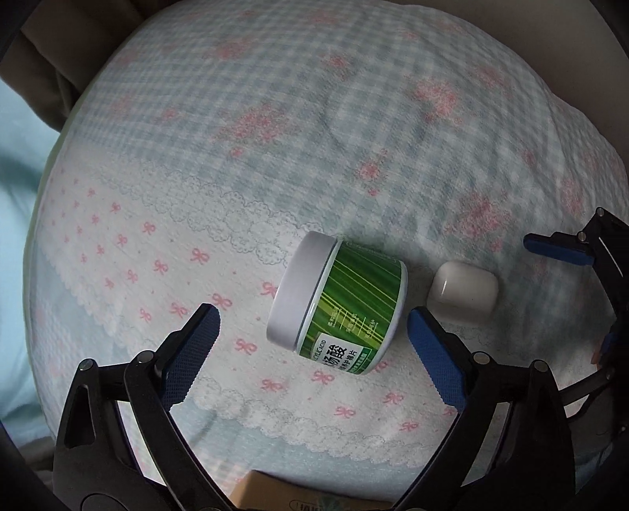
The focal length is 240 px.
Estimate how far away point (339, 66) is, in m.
0.174
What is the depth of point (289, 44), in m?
0.180
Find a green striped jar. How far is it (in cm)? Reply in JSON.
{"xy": [341, 293], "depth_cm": 10.0}
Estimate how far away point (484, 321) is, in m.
0.140
